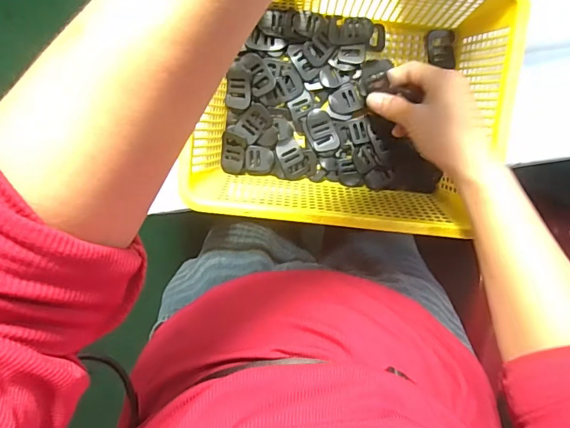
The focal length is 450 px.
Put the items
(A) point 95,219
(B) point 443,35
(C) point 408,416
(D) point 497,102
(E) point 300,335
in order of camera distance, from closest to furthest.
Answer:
(A) point 95,219 < (C) point 408,416 < (E) point 300,335 < (D) point 497,102 < (B) point 443,35

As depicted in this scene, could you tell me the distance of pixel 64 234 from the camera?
15.3 cm

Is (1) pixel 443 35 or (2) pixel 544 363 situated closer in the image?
(2) pixel 544 363

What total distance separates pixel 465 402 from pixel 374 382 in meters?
0.10

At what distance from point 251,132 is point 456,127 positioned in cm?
19.4

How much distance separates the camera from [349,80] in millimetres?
431

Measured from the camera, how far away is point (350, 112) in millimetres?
439

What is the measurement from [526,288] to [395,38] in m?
0.26

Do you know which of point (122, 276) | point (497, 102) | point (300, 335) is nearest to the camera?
point (122, 276)

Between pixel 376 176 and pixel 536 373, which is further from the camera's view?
pixel 376 176

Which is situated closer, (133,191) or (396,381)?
(133,191)

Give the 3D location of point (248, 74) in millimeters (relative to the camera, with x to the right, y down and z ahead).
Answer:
(-35, -134, 421)

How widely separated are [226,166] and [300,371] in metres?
0.23

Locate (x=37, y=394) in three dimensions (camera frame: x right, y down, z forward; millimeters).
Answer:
(-92, 66, 173)

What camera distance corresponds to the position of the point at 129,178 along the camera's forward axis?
16.3 cm

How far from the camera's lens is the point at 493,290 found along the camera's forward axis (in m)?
0.32

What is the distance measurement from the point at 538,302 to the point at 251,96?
29.2cm

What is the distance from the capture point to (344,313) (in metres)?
0.33

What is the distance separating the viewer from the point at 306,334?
0.32 m

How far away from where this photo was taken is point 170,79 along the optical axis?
147mm

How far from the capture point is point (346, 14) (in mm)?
416

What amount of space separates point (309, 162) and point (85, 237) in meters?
0.31

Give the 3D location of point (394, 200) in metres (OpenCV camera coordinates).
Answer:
(0.105, -0.014, 0.432)
